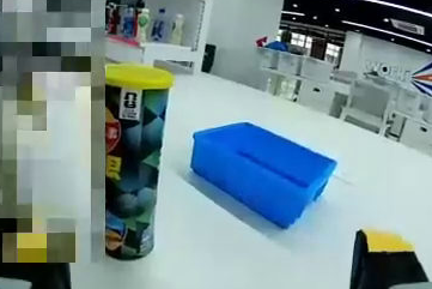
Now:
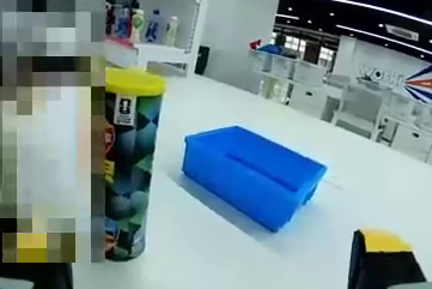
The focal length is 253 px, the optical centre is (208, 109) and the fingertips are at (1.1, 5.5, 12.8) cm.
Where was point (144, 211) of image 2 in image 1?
[152, 209]
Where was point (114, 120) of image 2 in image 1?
[119, 115]
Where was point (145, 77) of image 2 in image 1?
[151, 71]
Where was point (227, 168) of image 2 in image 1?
[237, 165]
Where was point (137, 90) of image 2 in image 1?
[142, 84]
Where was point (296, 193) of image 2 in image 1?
[306, 189]
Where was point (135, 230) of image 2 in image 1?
[143, 229]
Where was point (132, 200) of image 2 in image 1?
[139, 198]
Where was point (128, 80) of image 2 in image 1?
[134, 75]
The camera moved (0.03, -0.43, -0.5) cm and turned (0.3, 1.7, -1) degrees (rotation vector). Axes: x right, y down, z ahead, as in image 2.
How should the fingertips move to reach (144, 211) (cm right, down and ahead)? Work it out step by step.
Same point in image 1: (152, 209)
Lens distortion: too large to triangulate
Depth by eye: about 24.4 cm
Right of the camera: about -6.8 cm
Down from the camera: about 10.7 cm
From the fingertips = (right, down, depth) - fingertips = (-6.8, 10.7, 24.4) - (1.1, 5.5, 12.8) = (-7.9, 5.2, 11.6) cm
Would the fingertips close on that exact spot? no
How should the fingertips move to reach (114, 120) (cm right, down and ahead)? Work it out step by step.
Same point in image 1: (119, 115)
Lens distortion: small
Without the rotation = (119, 115) rotated by (-0.3, -1.7, 1) degrees = (110, 115)
Parallax in y = 115 - 120 = -5 px, too small to triangulate
Depth by eye: about 19.2 cm
Right of the camera: about -7.5 cm
Down from the camera: about 0.9 cm
From the fingertips = (right, down, depth) - fingertips = (-7.5, 0.9, 19.2) - (1.1, 5.5, 12.8) = (-8.6, -4.6, 6.4) cm
Would the fingertips close on that exact spot? no
